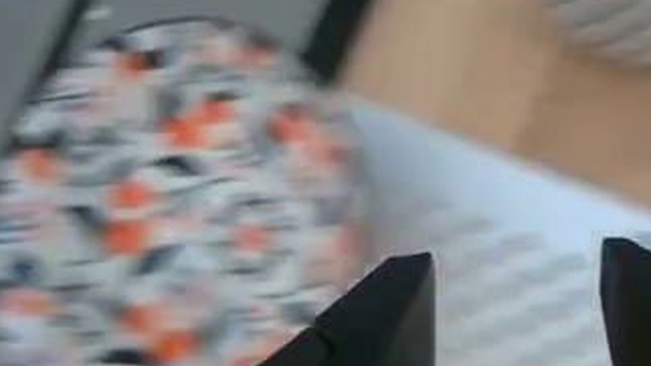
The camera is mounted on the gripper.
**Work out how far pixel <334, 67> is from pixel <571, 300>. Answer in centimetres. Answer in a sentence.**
Measured point to point, pixel <334, 67> and pixel <571, 300> are 22.3 centimetres apart.

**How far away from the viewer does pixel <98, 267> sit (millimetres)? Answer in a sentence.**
Pixel <98, 267> sits 194 millimetres from the camera.

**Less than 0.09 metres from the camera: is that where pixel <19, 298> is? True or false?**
false

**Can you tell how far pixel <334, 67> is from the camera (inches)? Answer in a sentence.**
Pixel <334, 67> has a depth from the camera of 14.8 inches.

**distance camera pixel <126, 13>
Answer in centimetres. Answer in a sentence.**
The estimated depth of pixel <126, 13> from the camera is 156.4 centimetres.

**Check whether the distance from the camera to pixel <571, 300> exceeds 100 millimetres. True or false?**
true

